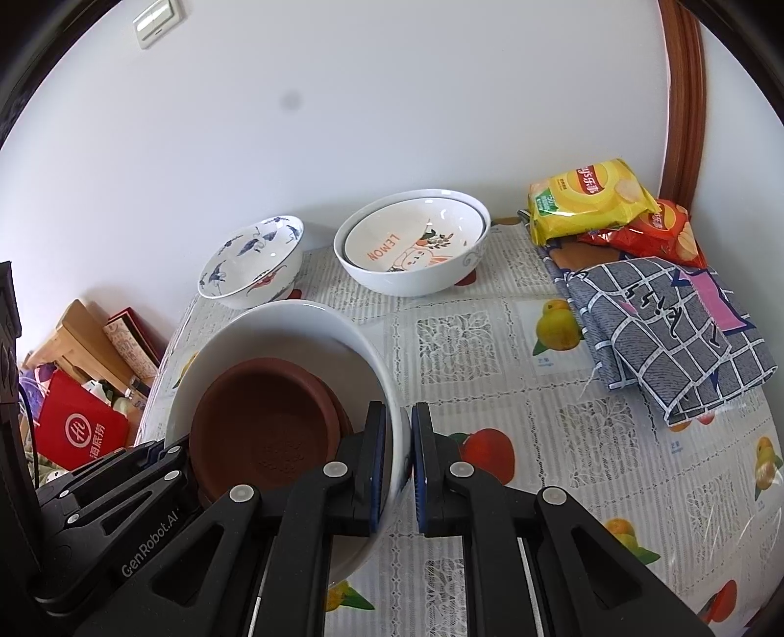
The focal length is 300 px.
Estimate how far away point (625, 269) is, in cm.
26.1
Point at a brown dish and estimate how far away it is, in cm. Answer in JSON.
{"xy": [265, 425], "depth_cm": 12.7}
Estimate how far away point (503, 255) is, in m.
0.38
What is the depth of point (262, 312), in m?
0.13
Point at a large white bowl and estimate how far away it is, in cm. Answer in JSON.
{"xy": [436, 277], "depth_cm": 30.9}
